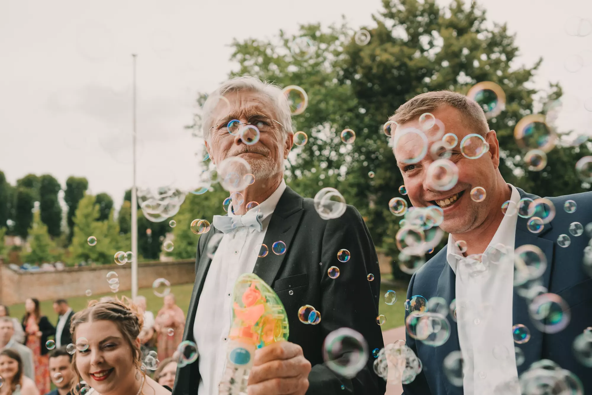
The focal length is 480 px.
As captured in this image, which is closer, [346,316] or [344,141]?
[346,316]

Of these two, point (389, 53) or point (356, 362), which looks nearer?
point (356, 362)

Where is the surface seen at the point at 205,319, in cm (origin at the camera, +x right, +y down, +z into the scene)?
(-47, 63, 248)

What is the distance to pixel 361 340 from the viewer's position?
2117mm

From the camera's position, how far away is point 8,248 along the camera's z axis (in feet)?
128

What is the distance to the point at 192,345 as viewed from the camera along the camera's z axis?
2459 mm

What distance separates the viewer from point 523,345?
2098 mm

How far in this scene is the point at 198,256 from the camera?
2922mm

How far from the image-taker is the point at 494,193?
95.0 inches

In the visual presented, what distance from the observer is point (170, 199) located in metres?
3.52

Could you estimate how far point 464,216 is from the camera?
7.85 ft

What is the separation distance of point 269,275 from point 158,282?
144 centimetres

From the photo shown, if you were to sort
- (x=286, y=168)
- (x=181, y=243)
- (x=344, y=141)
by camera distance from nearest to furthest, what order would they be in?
1. (x=344, y=141)
2. (x=286, y=168)
3. (x=181, y=243)

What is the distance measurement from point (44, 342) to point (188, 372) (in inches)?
310

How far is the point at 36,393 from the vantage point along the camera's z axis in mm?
5316

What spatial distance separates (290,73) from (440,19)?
6.17 m

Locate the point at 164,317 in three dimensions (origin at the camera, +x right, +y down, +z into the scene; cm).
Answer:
(-122, 112, 449)

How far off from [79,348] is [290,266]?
1528 mm

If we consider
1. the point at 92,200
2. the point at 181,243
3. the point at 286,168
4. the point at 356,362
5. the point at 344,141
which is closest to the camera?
the point at 356,362

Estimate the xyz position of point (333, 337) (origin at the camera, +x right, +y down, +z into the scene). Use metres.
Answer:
(0.16, 0.61, 2.10)

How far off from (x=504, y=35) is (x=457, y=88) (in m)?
4.38

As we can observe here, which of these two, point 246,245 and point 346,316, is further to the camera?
point 246,245

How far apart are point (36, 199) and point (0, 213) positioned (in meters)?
6.16
